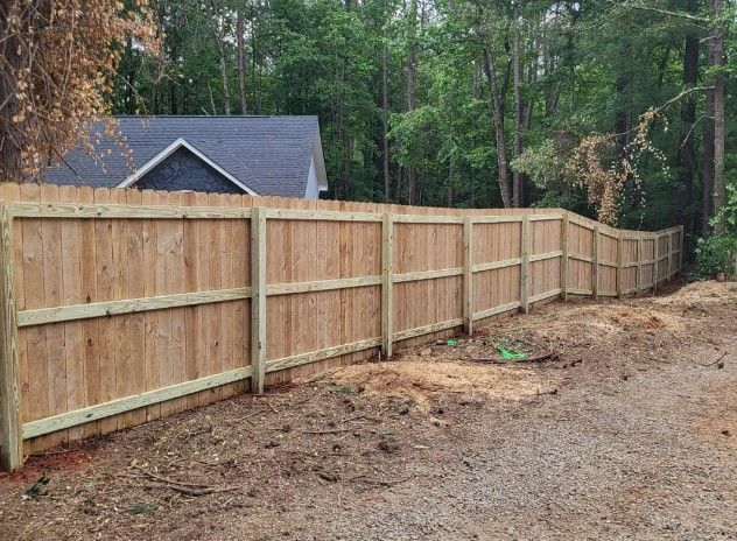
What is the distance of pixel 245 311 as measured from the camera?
208 inches

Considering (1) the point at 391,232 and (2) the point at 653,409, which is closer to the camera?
(2) the point at 653,409

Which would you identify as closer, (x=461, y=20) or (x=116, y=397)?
(x=116, y=397)

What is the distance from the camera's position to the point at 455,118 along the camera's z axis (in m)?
26.6

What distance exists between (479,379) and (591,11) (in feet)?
65.9

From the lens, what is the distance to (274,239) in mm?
5488

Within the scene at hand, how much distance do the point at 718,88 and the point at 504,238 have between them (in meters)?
11.0

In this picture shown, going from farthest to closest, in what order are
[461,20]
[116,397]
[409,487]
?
[461,20] > [116,397] > [409,487]

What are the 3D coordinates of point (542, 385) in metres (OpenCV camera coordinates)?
(1.70, 1.12, 6.03)

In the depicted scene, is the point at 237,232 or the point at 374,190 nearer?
the point at 237,232

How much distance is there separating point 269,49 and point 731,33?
25376 mm

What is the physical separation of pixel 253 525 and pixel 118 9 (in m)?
5.02

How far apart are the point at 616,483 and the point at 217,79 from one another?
35.0m

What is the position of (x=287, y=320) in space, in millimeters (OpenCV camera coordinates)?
(-744, 455, 5684)

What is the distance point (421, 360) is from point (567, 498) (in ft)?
11.4

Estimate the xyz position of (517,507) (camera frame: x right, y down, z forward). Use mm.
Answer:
(813, 1298, 3387)

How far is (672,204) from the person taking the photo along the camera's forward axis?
72.1ft

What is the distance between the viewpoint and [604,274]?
45.3 ft

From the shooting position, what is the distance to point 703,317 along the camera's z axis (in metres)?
10.2

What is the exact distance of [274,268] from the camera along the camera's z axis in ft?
18.1

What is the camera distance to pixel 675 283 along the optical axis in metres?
19.8

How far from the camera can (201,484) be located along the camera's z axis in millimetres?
3576

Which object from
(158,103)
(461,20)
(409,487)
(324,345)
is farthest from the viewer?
(158,103)
